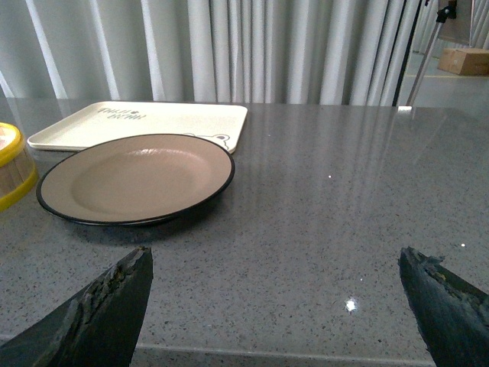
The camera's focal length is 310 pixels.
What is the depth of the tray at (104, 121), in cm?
62.3
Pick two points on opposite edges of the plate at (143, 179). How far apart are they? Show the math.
Physical size ≈ 21.6 cm
Edges: (36, 192), (233, 168)
Size in pixels = √((233 - 36)² + (192 - 168)²) = 198 px
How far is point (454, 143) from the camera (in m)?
0.572
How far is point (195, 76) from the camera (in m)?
0.771
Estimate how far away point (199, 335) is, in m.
0.234
